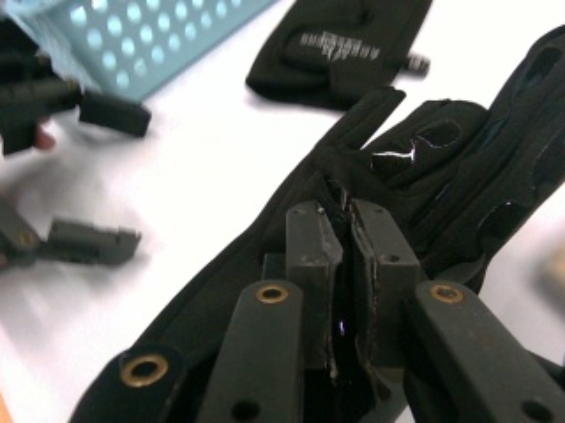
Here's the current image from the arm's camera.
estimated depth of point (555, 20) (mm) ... 227
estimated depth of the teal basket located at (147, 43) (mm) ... 262
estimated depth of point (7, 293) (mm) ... 213
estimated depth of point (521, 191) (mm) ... 105
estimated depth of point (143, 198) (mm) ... 229
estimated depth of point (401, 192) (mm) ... 128
